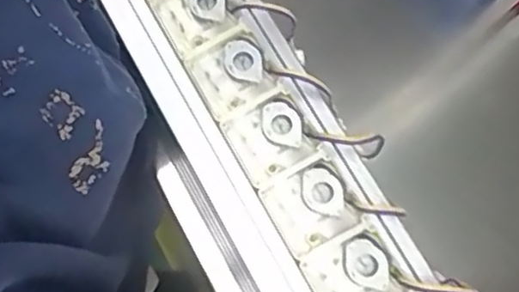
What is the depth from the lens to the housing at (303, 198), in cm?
41.6
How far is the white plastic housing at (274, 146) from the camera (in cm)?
42.9
